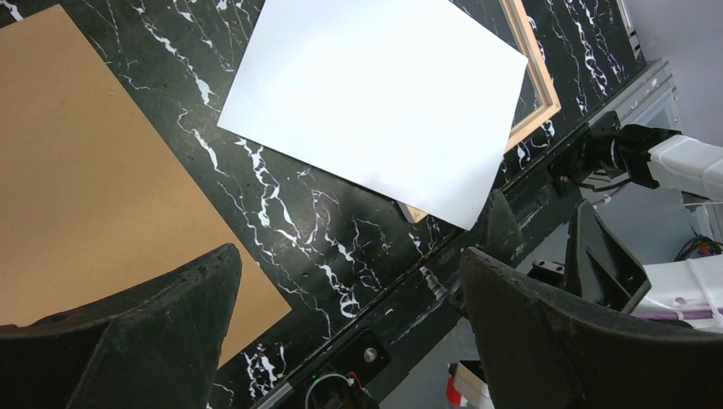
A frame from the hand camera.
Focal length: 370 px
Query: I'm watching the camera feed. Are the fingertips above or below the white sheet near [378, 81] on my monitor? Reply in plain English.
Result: In the picture, the fingertips are below the white sheet near [378, 81].
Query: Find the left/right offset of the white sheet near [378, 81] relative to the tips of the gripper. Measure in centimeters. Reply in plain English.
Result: Just about 3.4 centimetres right.
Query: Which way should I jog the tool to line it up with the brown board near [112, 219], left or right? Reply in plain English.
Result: The answer is left.
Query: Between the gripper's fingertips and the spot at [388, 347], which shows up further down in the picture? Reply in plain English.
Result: The spot at [388, 347] is further down in the picture.
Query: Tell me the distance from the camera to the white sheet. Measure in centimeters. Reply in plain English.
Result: Approximately 49.7 centimetres.
